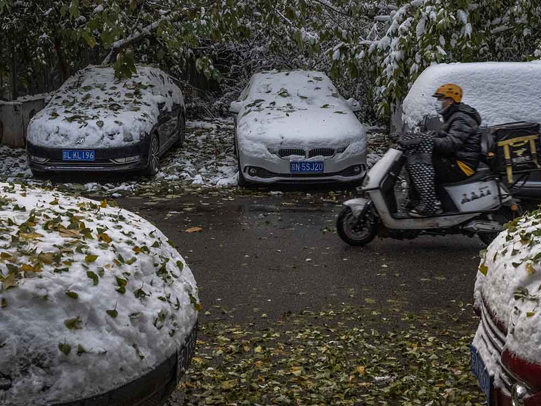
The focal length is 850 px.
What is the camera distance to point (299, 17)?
14725 millimetres

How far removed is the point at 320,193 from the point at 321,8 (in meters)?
5.30

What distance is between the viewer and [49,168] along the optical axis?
11.9 metres

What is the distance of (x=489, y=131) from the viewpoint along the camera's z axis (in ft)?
25.8

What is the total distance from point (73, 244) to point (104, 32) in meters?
8.51

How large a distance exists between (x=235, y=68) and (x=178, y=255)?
16.2 m

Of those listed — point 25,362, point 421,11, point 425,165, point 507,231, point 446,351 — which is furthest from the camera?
point 421,11

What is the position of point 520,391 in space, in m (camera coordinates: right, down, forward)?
(1.07, 0.81, 3.59)

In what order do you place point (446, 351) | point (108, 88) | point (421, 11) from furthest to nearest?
point (108, 88) > point (421, 11) > point (446, 351)

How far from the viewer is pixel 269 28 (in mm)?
15648

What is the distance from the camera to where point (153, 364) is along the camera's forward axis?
12.1 feet

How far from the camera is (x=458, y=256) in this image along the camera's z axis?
7.97 m

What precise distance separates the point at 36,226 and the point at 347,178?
7543 mm

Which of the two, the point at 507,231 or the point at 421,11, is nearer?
the point at 507,231

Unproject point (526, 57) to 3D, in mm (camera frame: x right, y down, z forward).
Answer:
(4069, -2302, 13251)

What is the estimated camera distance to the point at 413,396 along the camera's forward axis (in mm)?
4680

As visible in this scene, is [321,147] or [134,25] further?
[134,25]

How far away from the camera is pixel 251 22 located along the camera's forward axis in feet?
53.8

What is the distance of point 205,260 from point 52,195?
3.24 metres

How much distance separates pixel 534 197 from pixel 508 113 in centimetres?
110

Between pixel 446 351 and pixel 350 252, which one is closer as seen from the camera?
pixel 446 351

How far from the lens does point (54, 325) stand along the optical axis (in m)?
3.44

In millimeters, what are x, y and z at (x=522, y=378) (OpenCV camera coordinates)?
(1080, 749, 3593)
